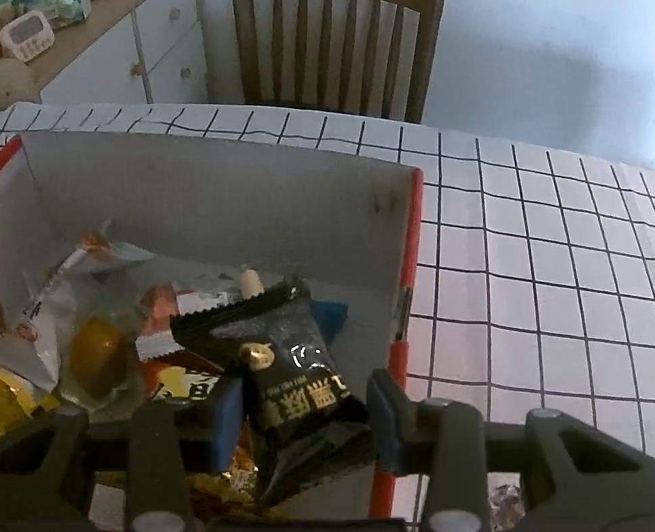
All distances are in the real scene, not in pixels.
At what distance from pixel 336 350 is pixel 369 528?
247 millimetres

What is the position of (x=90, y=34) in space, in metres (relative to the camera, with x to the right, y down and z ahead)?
(-0.341, -0.336, 0.614)

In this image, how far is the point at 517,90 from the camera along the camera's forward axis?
40.76 inches

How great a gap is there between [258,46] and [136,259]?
866 millimetres

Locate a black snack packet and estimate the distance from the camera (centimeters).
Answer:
[293,364], 14.0 centimeters

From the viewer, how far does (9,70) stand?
0.480 m

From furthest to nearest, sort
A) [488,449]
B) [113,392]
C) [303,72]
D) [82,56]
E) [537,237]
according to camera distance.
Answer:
[303,72]
[82,56]
[537,237]
[113,392]
[488,449]

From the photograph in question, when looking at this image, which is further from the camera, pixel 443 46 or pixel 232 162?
pixel 443 46

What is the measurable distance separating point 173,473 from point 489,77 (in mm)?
1128

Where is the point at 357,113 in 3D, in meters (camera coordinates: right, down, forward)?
(0.066, -0.334, 1.067)

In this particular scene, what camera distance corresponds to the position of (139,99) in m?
0.790

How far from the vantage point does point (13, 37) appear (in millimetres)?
512

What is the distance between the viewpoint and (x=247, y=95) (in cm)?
110.4

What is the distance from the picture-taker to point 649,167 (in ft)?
3.640

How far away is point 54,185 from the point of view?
1.044 feet

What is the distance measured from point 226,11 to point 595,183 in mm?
877

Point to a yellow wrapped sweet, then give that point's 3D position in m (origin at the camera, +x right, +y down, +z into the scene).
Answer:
[97, 347], at (-0.133, 0.048, 0.267)

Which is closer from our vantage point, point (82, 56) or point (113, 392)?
point (113, 392)

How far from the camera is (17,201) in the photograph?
0.301 meters
